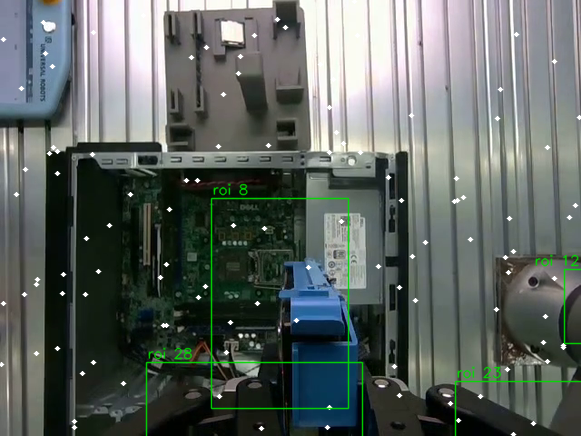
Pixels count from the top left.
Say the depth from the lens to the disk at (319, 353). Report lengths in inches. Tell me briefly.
I'd estimate 4.6 inches.
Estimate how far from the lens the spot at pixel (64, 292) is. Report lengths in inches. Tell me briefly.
Around 13.9 inches.
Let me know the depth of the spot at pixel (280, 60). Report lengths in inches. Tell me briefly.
20.7 inches.
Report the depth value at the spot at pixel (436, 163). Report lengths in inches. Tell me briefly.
21.2 inches, roughly.
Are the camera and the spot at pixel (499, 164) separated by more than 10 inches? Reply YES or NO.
YES
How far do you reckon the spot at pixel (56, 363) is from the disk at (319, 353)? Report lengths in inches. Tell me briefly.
They're about 13.6 inches apart.
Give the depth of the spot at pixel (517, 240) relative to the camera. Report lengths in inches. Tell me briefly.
The camera is 21.1 inches from the spot at pixel (517, 240).
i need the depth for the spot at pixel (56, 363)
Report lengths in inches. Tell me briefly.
It's roughly 13.7 inches from the lens.
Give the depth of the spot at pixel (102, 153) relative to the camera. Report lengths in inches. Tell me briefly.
Looks like 13.9 inches.
